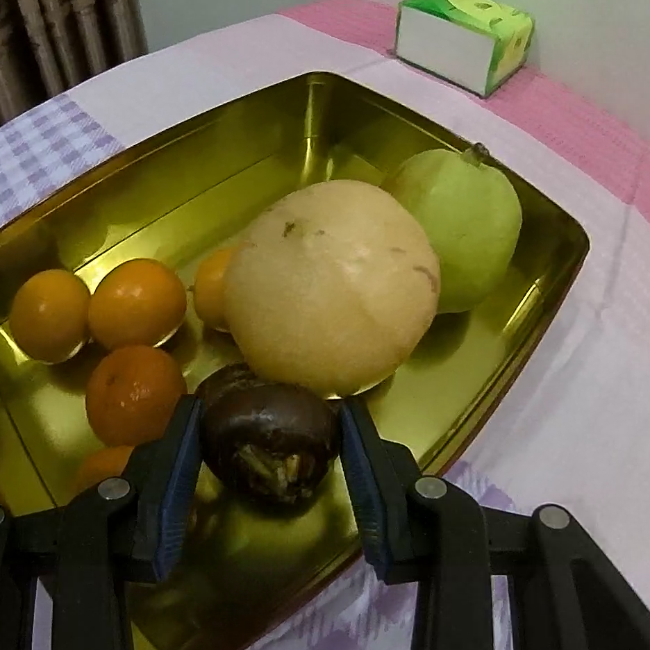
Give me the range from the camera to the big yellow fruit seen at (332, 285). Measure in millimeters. The big yellow fruit seen at (332, 285) sits about 103mm away.
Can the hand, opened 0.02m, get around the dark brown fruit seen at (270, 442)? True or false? False
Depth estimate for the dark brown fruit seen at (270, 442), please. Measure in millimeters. About 94mm.
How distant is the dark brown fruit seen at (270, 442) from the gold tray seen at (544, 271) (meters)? Somewhere around 0.166m.
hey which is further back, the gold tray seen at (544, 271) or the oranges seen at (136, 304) I'd go with the gold tray.
